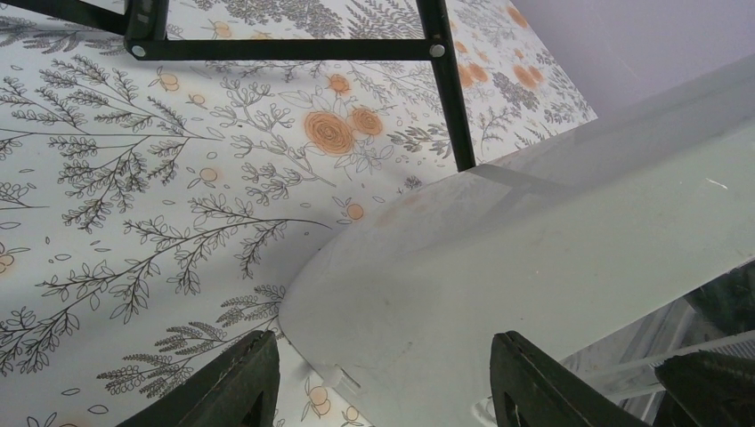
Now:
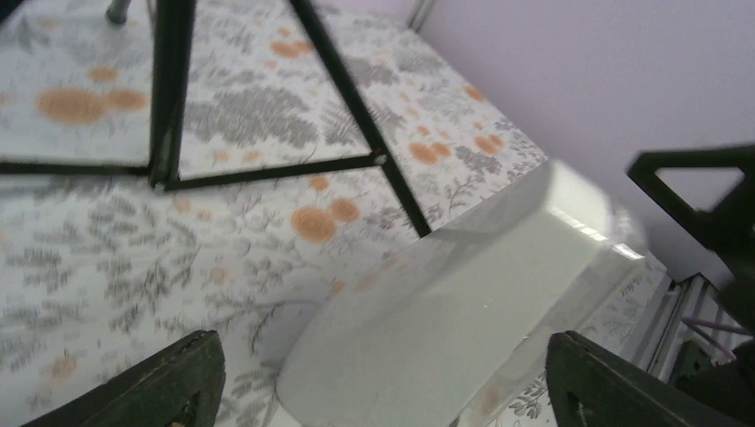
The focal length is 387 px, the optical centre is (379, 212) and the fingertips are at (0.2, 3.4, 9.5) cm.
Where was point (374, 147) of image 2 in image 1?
[430, 32]
